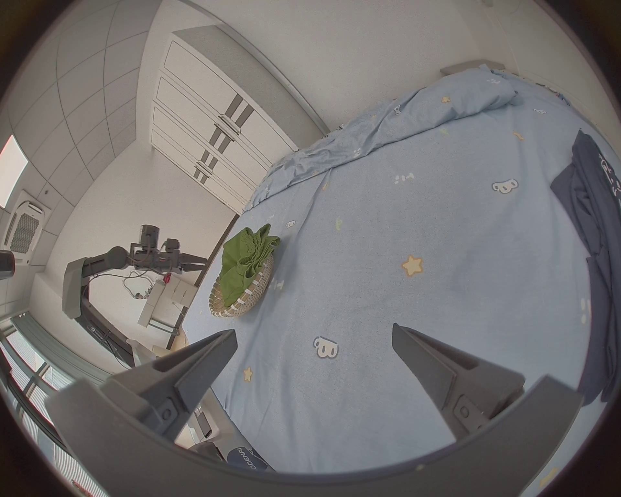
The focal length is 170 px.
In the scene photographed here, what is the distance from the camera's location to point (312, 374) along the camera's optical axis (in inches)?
9.82

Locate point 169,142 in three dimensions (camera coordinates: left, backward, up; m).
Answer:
(1.666, -1.418, 1.279)

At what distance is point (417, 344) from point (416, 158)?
1.576 feet

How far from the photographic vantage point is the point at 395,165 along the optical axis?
0.41 m

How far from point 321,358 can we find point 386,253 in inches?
8.68

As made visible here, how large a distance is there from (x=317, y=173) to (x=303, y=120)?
1033 mm

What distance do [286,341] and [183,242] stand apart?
2.92 metres

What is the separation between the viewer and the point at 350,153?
0.59m

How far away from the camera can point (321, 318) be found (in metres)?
0.31

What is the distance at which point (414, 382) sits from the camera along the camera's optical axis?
156 mm

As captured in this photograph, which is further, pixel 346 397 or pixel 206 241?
pixel 206 241

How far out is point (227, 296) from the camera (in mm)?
488

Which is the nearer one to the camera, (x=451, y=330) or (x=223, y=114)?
(x=451, y=330)

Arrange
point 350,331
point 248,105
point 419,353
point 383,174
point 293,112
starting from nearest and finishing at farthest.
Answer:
point 419,353 → point 350,331 → point 383,174 → point 248,105 → point 293,112

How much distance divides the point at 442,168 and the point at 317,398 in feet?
1.71

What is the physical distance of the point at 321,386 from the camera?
0.23 meters

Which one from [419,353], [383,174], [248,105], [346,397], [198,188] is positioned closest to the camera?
[419,353]

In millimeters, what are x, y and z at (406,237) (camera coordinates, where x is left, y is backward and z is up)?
(-180, -284, 23)

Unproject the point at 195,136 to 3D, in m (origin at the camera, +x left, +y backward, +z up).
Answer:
(1.177, -1.311, 1.166)

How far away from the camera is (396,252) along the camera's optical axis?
0.28m

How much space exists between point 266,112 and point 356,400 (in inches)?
60.72

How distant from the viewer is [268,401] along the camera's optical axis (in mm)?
259

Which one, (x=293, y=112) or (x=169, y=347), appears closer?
(x=293, y=112)
